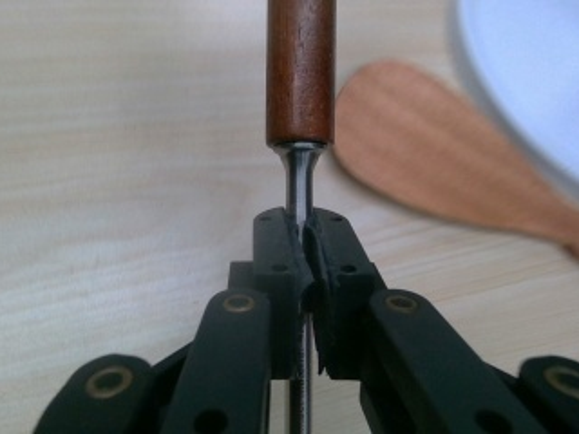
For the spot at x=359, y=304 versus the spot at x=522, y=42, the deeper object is the spot at x=522, y=42.
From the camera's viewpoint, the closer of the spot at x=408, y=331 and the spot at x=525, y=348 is the spot at x=408, y=331.
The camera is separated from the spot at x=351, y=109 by 7.3 inches.
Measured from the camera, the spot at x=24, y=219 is 5.6 inches away.
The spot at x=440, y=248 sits 7.1 inches from the camera.
